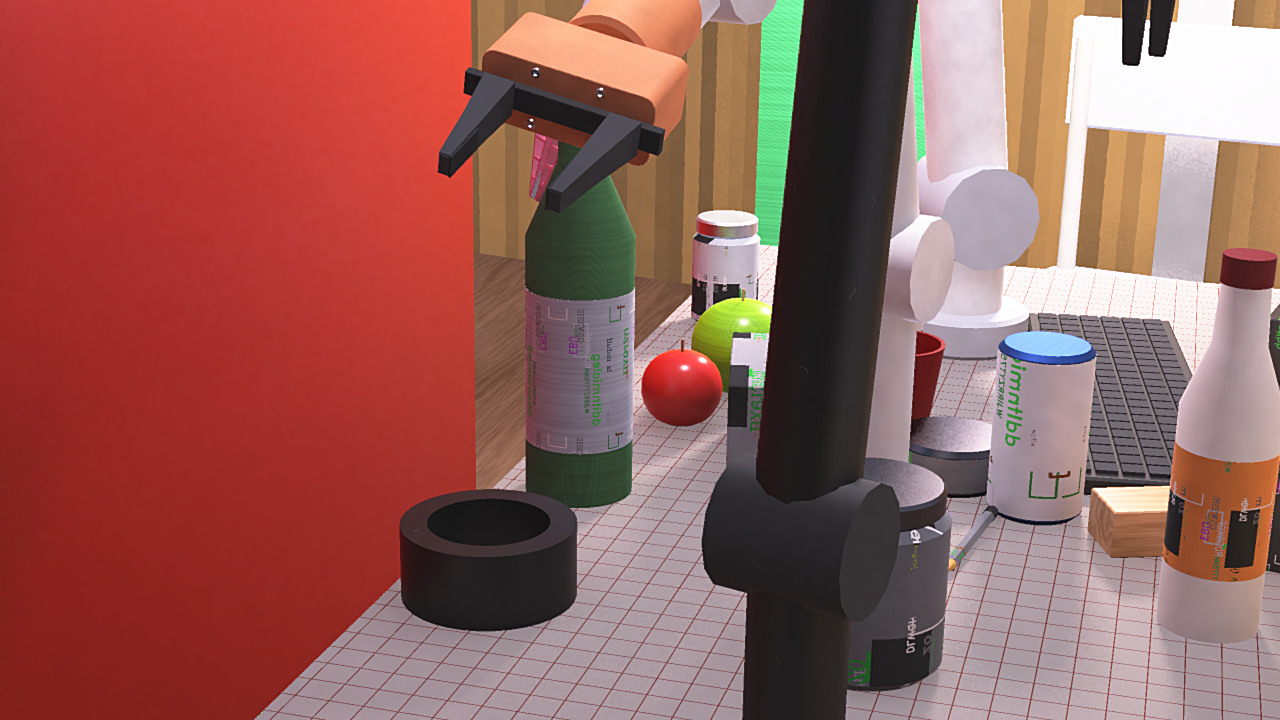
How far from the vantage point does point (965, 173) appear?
1.601m

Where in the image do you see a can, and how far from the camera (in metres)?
(1040,427), 1.251 metres

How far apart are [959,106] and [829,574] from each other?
938 mm

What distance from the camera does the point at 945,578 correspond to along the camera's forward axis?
1040 millimetres

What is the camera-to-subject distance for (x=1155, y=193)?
3.974 meters

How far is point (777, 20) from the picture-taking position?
276.2 cm

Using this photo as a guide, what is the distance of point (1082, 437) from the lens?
4.142ft

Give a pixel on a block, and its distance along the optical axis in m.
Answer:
[1129,520], 1.215 m

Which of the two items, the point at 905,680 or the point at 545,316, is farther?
the point at 545,316

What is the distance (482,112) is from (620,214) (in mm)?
386

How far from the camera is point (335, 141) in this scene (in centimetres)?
176.5

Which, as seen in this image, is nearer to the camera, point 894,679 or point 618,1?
point 618,1

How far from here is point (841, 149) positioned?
0.711 m

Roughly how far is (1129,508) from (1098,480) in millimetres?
107

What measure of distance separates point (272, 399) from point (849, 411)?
3.432 feet

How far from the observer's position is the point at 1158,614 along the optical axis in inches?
44.55

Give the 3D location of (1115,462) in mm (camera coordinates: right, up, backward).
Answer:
(346, -75, -1349)

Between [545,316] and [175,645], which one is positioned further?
[175,645]

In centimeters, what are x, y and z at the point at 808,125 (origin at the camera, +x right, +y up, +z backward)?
(6.5, 9.1, -71.7)
